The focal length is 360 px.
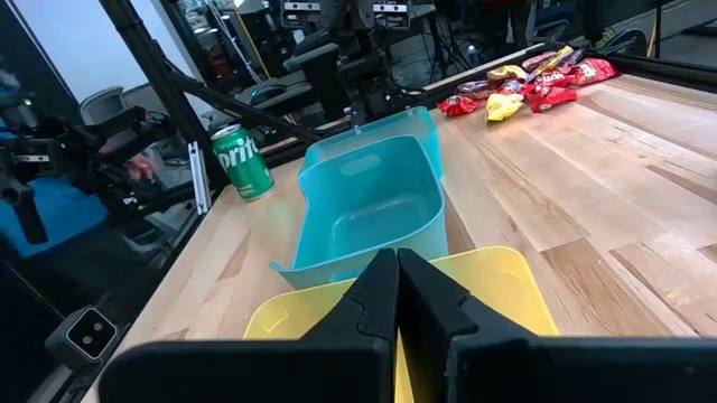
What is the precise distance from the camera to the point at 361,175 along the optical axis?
440 millimetres

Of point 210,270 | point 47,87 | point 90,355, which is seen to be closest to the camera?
point 90,355

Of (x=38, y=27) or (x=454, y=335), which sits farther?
(x=38, y=27)

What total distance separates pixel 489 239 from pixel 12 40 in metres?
2.594

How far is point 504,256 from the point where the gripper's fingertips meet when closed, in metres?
0.139

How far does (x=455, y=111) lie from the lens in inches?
24.78

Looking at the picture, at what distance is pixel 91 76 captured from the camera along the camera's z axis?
2.288 m

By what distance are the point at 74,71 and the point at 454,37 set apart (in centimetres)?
300.5

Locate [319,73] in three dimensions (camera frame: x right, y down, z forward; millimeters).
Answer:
(-140, -392, 1112)

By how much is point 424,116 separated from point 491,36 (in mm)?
3327

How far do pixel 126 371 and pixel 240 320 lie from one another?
36.3cm

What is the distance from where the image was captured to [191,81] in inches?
26.55

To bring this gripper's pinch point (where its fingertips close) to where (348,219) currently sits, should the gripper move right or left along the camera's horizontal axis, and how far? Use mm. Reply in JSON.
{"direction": "left", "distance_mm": 31}

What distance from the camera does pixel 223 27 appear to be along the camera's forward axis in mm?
3281

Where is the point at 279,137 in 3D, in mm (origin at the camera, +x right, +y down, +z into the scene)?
(-192, -143, 812)

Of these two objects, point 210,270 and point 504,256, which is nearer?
point 504,256

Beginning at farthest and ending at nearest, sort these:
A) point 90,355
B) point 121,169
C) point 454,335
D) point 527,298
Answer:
point 121,169
point 90,355
point 527,298
point 454,335

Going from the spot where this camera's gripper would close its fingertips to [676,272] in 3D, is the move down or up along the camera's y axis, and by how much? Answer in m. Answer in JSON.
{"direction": "down", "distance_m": 0.030}

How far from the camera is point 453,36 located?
3.440m

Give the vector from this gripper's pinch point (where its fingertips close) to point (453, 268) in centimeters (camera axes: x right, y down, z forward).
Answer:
(4.7, 2.5, 12.8)

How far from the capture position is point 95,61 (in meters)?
2.328

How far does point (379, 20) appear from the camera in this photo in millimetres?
524

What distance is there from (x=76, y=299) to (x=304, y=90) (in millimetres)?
1944

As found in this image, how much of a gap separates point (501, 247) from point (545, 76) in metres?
0.470

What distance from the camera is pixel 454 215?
39.0 centimetres

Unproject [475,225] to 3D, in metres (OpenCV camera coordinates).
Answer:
(0.110, 0.025, 0.364)
